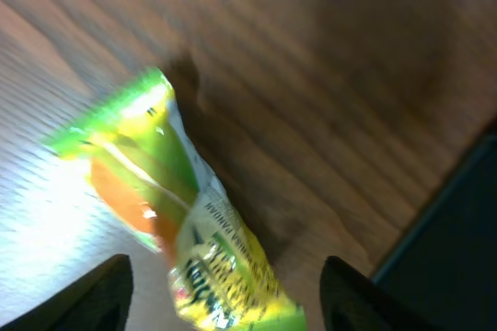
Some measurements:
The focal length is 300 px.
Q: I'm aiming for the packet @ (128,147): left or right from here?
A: Left.
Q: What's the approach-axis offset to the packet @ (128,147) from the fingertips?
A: 1.0 inches.
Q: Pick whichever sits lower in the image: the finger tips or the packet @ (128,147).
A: The finger tips.
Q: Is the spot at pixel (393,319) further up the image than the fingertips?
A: No.
